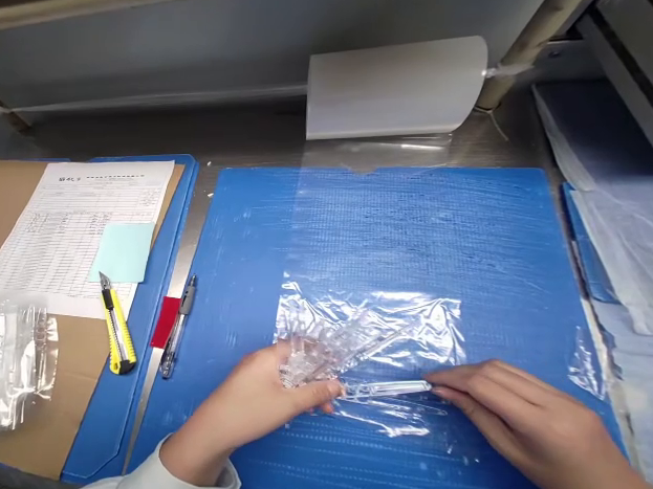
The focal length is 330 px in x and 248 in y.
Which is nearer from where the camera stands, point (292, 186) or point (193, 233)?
point (193, 233)

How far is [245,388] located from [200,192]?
1.024 ft

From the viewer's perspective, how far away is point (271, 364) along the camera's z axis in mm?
247

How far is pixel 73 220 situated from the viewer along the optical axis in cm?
36.9

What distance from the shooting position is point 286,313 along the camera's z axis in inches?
13.39

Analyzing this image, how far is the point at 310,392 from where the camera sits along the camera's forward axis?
0.815 feet

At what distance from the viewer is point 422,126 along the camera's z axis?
41.5cm

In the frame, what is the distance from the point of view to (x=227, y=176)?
0.427 m

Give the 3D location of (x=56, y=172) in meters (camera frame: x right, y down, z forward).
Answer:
(-0.397, -0.148, 0.404)

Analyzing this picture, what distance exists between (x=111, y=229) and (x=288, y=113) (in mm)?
359

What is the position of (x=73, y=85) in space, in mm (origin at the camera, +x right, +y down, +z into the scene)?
(-399, -353, 442)

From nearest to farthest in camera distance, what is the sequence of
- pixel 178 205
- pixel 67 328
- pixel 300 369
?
pixel 300 369, pixel 67 328, pixel 178 205

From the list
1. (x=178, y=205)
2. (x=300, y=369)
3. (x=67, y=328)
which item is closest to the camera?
(x=300, y=369)

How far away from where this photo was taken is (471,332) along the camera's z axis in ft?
1.177

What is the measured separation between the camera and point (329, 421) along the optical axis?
29.7cm

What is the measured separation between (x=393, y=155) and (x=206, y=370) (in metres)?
0.385

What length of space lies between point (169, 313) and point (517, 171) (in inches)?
17.25

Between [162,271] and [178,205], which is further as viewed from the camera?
[178,205]

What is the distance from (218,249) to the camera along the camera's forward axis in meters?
0.372

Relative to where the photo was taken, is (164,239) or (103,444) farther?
(164,239)

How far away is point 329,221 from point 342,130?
5.49 inches

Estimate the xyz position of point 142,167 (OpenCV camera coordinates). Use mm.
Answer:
(-252, -147, 418)

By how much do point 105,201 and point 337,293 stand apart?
337 mm
